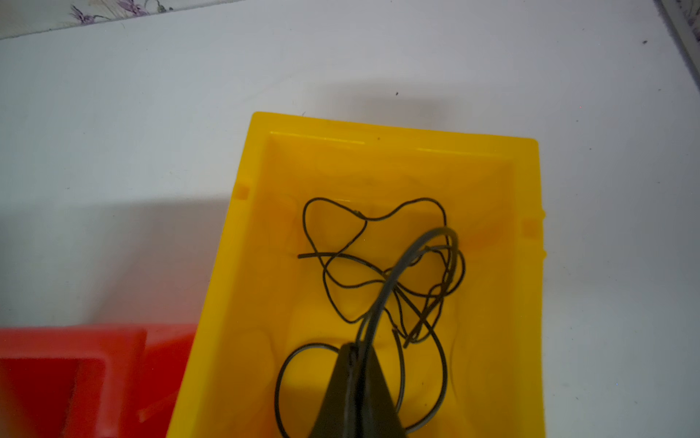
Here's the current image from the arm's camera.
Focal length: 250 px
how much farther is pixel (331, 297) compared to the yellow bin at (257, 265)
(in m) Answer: With the yellow bin at (257, 265) set to zero depth, pixel (331, 297) sits at 0.051 m.
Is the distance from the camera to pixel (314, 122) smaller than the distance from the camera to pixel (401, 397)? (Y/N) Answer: Y
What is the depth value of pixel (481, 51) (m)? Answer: The depth at pixel (481, 51) is 0.203 m.
